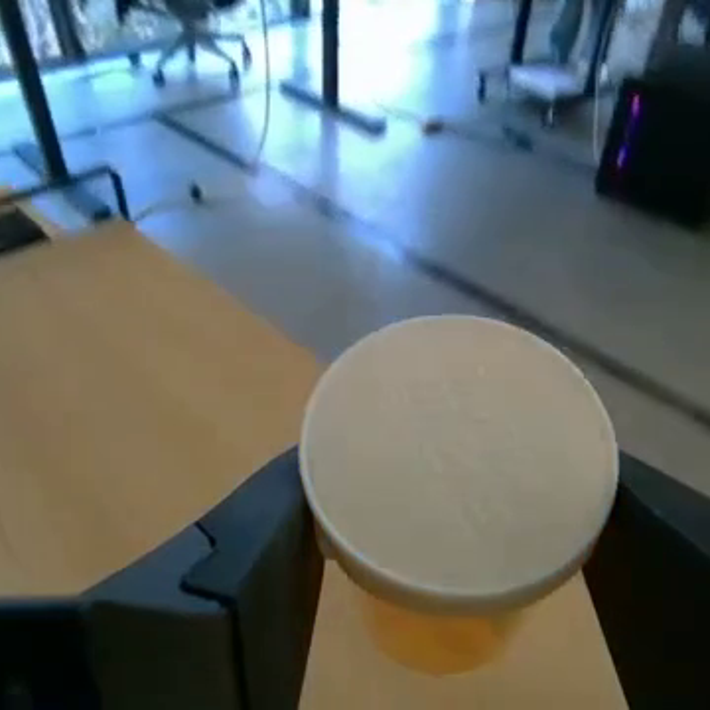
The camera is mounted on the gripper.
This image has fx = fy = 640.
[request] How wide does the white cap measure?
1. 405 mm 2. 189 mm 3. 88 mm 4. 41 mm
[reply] 4
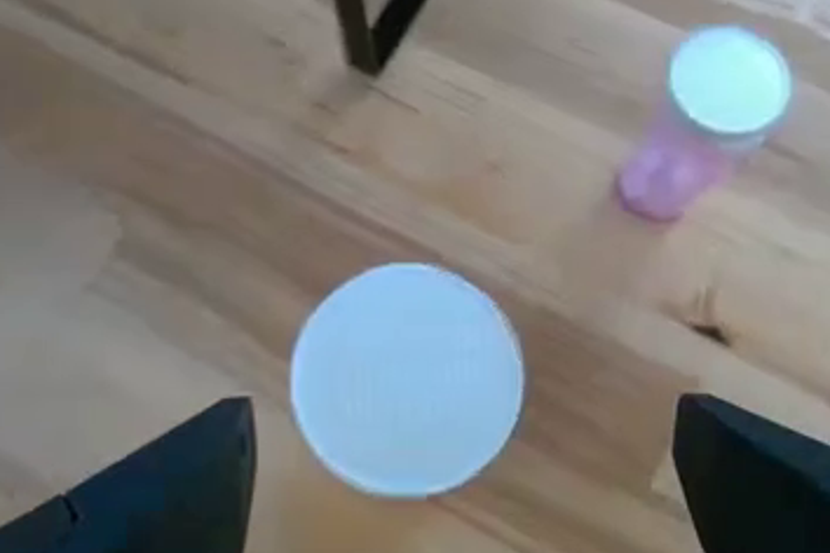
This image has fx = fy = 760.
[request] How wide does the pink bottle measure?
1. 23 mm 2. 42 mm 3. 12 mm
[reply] 1
